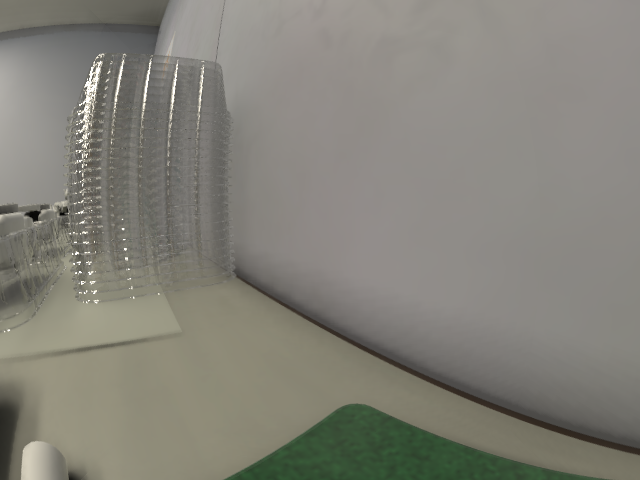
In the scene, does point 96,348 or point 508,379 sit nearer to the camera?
point 508,379

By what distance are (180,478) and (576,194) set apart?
0.178m

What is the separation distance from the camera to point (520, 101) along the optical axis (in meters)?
0.088

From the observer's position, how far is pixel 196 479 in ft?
0.213

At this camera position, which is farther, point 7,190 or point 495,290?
point 7,190

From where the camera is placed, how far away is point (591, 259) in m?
0.072

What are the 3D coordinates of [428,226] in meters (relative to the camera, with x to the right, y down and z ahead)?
(0.054, -0.007, 0.134)

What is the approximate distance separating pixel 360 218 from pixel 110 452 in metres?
0.178

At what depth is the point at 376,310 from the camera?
16.7 cm

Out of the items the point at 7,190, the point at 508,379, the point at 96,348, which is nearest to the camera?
the point at 508,379

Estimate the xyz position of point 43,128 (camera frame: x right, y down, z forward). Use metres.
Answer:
(-2.339, -0.943, 1.413)

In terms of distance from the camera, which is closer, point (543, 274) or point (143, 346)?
point (543, 274)

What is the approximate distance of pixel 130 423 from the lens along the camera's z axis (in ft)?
0.274

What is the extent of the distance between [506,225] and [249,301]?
0.682ft

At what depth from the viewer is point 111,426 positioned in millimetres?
78

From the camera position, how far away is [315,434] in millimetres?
61

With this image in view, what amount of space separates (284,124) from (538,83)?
195 millimetres

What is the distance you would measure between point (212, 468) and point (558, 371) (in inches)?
5.68

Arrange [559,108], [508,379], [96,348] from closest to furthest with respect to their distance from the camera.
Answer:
1. [559,108]
2. [508,379]
3. [96,348]

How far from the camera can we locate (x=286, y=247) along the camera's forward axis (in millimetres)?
241

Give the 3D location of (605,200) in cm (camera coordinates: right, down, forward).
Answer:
(10.7, -1.5, 6.6)

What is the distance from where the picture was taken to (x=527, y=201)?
0.306 feet

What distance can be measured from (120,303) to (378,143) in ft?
0.827
